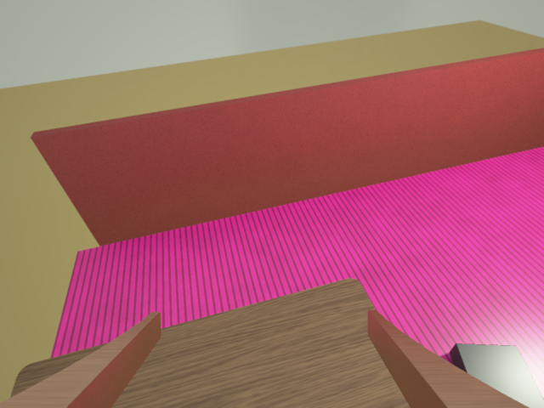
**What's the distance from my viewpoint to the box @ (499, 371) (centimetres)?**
37.6 centimetres

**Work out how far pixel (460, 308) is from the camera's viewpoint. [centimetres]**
46.7 centimetres

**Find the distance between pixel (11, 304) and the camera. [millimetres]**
1555 millimetres

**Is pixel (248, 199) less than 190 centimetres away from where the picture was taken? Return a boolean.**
true

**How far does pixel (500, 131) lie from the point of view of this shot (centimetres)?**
83.5 centimetres

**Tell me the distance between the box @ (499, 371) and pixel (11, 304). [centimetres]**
197.0 centimetres

